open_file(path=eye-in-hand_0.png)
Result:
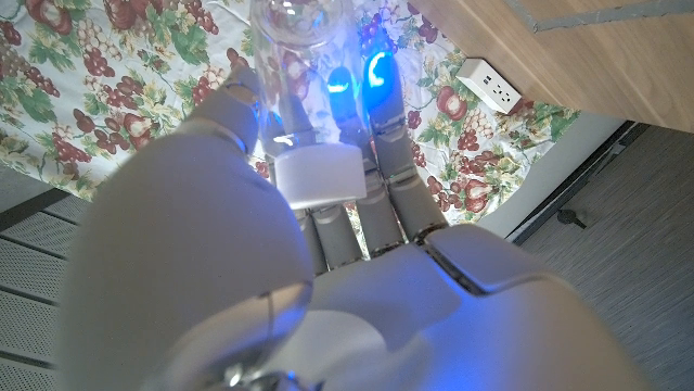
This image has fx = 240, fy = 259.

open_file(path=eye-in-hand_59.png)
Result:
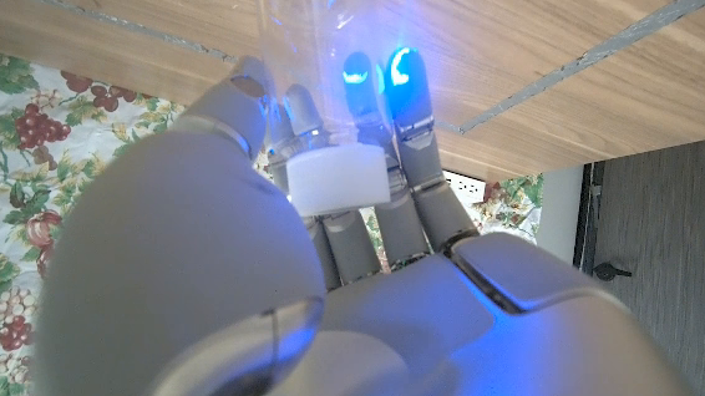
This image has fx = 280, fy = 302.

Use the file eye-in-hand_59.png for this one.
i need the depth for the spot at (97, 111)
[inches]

approx. 22.9 inches

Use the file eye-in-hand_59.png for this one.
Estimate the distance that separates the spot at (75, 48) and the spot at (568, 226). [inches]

approx. 91.6 inches

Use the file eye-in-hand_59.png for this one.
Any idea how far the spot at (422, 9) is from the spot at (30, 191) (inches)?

approx. 29.9 inches

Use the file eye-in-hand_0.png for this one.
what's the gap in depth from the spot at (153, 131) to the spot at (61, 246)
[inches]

approx. 21.3 inches

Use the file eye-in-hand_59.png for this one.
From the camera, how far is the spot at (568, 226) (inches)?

approx. 70.9 inches

